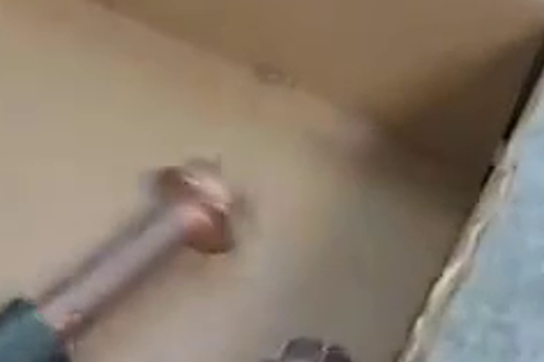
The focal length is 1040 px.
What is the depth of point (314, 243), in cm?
21.5
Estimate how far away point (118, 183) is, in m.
0.222
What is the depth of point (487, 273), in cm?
21.3
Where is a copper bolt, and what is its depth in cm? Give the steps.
Position in the image: (192, 208)
Opposite edges: (38, 300), (230, 190)
Apparent size = sqrt((230 - 38)^2 + (300 - 190)^2) = 221 px
True size ≈ 4.6 cm
Distance from the camera = focal length * true size / apparent size = 1040 * 4.6 / 221 = 21.6 cm
